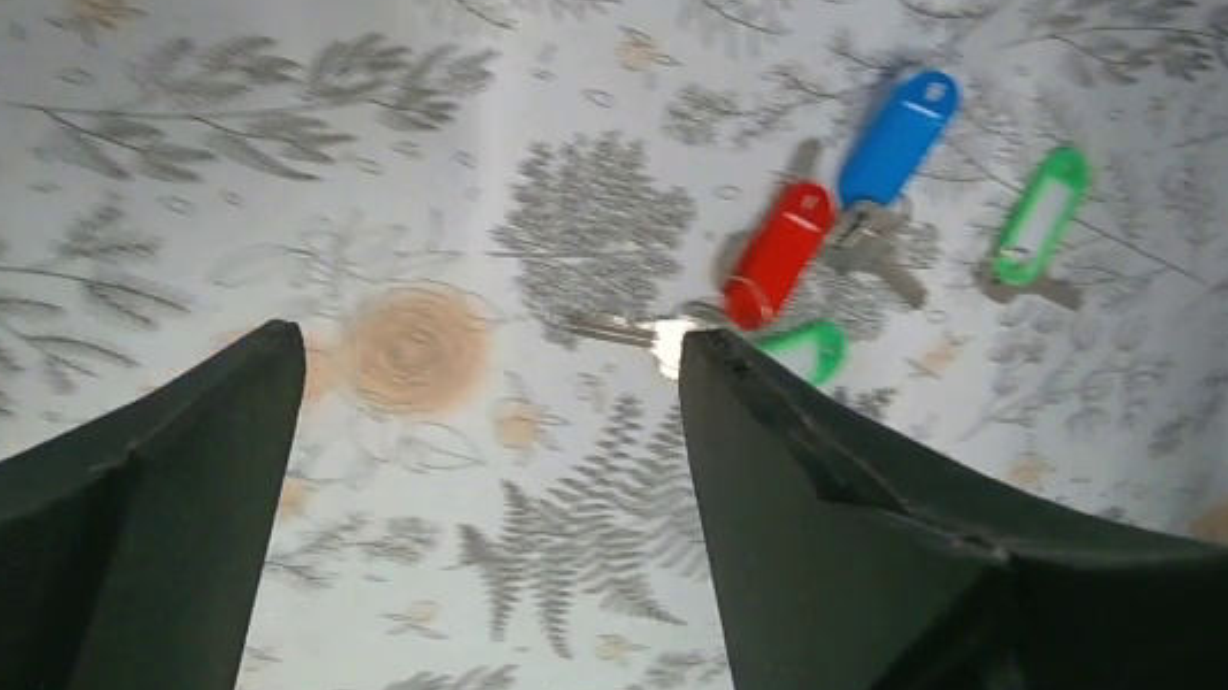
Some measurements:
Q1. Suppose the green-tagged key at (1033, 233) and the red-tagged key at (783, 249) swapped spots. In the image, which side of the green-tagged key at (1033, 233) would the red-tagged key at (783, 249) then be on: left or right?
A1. right

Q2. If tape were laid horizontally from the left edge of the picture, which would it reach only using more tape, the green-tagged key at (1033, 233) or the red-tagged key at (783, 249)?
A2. the green-tagged key

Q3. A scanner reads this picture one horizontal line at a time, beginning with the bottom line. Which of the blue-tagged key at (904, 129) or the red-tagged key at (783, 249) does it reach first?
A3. the red-tagged key

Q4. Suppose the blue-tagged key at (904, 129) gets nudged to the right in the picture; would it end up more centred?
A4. no

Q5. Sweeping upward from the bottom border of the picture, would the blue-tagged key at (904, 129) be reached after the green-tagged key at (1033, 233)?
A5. yes

